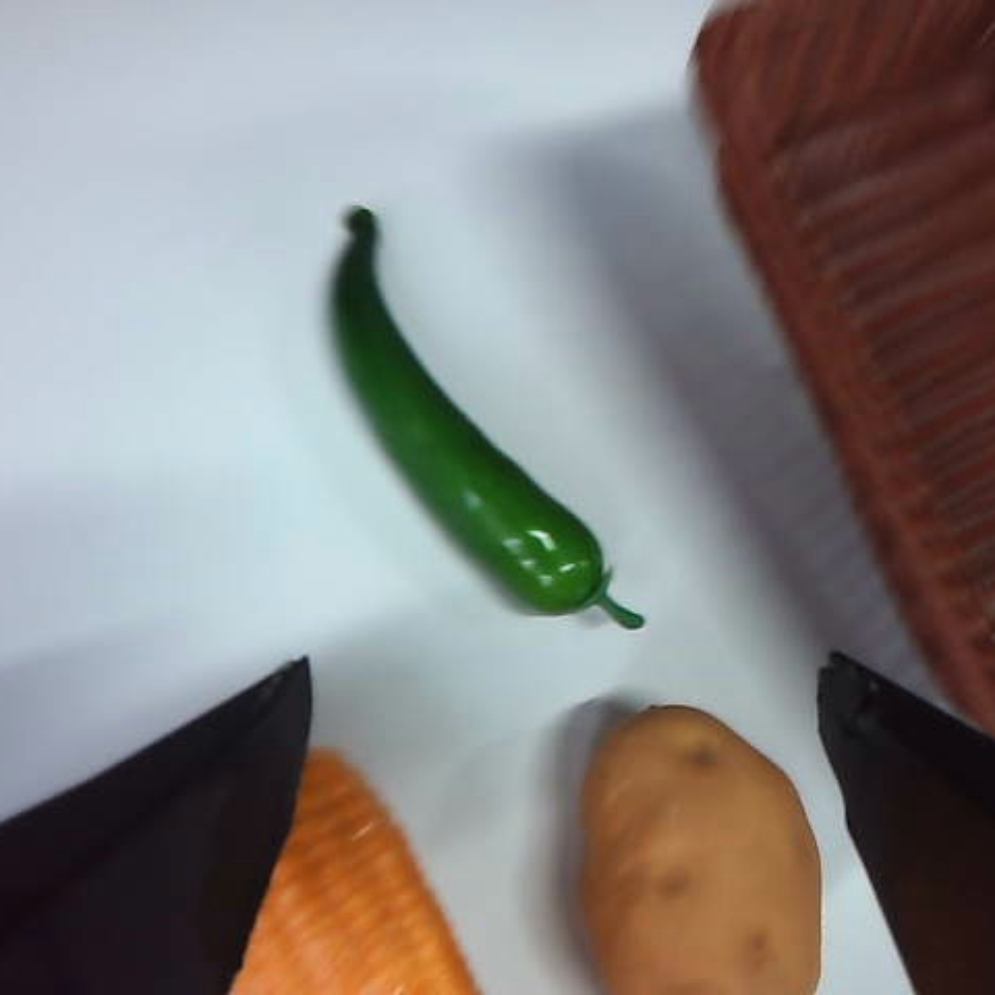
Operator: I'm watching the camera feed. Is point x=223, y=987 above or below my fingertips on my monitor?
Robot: Below
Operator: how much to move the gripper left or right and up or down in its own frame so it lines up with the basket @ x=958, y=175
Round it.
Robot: Right 16cm and up 6cm
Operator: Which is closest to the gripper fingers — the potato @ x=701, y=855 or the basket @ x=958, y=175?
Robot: The potato
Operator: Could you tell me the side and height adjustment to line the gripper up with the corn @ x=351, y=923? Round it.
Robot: Left 5cm and down 8cm
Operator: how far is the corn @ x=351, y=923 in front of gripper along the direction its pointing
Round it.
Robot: About 4cm
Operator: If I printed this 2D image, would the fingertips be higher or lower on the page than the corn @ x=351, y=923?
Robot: Higher
